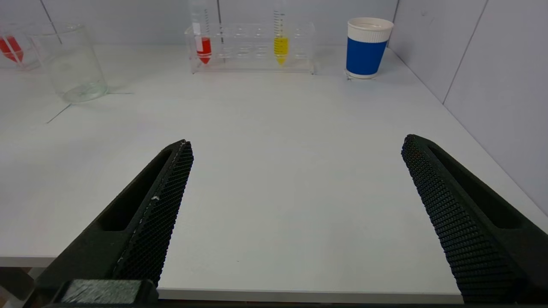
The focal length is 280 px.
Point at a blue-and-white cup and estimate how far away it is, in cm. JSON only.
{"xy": [370, 30], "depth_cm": 45.4}
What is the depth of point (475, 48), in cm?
37.3
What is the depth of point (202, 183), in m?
0.30
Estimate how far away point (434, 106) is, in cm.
43.9
